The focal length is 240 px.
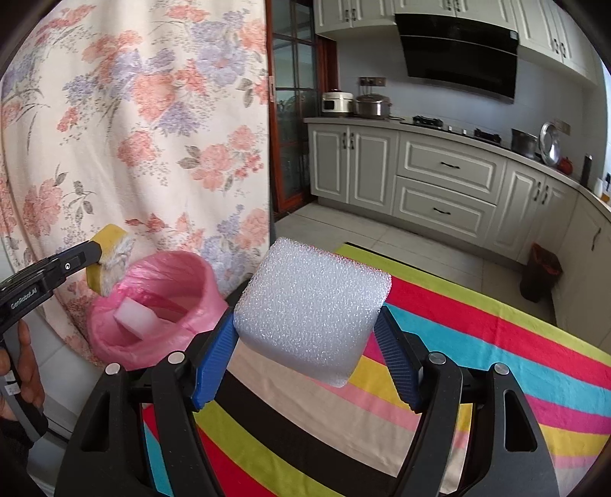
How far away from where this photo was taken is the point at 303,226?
6.081ft

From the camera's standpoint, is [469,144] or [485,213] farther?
[485,213]

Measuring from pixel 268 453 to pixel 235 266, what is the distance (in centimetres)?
53.1

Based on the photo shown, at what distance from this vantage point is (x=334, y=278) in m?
0.119

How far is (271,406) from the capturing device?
242 millimetres

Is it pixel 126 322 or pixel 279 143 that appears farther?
pixel 279 143

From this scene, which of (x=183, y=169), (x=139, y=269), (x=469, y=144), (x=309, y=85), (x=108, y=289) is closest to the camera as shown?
(x=108, y=289)

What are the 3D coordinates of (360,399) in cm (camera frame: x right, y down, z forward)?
(6.5, 17.9, 24.2)

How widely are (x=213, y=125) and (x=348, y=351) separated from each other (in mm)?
528

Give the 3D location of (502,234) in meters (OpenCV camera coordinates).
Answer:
(1.295, -0.120, 1.154)

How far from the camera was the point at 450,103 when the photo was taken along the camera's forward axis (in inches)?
52.65

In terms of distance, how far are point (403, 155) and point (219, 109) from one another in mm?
1320

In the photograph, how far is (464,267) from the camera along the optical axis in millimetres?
1326

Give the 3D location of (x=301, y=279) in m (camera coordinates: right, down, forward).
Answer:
(-0.003, 0.013, 0.119)

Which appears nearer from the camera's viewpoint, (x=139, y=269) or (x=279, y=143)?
(x=139, y=269)

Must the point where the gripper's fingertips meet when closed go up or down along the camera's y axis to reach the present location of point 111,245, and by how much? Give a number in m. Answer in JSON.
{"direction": "up", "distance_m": 0.043}

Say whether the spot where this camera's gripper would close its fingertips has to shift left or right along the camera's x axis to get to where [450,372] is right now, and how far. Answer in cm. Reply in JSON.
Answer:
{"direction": "right", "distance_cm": 4.9}

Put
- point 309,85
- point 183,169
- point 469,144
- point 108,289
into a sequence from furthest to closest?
point 309,85 > point 469,144 > point 183,169 > point 108,289

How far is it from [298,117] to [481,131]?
1546 millimetres

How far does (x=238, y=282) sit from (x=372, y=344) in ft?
1.578

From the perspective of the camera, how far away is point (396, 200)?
1603mm

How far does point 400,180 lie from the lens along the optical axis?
1503 millimetres

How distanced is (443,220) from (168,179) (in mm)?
1593

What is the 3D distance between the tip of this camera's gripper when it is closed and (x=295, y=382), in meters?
0.191

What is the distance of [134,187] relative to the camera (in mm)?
346

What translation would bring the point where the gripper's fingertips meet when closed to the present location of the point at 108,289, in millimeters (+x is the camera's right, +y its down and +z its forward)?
(-197, 0, 40)

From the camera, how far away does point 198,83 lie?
368 millimetres
